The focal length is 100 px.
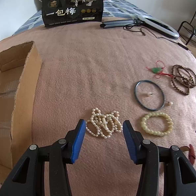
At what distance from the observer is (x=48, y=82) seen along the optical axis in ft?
0.604

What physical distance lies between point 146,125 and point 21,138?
19.3cm

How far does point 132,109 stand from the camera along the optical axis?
16.7 cm

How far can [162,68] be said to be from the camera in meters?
0.217

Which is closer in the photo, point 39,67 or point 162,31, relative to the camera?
point 39,67

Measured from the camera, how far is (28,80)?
138mm

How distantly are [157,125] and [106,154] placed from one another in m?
0.103

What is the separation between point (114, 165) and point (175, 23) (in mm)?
2349

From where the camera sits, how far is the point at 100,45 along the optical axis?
9.54 inches

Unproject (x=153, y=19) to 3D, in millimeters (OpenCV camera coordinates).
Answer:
(341, -496, 422)

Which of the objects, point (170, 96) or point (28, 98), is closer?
point (28, 98)

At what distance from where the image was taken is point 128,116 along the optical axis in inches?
6.36

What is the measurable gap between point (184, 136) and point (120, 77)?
7.47 inches

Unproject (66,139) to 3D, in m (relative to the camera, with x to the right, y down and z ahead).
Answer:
(-0.028, 0.037, 0.083)

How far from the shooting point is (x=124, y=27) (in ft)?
1.026

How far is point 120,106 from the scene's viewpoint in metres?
0.168

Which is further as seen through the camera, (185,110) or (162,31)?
(162,31)

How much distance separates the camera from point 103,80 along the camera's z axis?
0.628ft

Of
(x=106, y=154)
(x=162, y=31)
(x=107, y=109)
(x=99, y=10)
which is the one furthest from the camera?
(x=162, y=31)

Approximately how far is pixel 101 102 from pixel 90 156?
3.51 inches

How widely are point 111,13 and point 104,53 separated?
0.440 metres

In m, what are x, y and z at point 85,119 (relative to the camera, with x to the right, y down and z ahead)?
(-0.019, 0.033, 0.157)

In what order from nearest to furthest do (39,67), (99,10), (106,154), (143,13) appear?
(106,154) → (39,67) → (99,10) → (143,13)
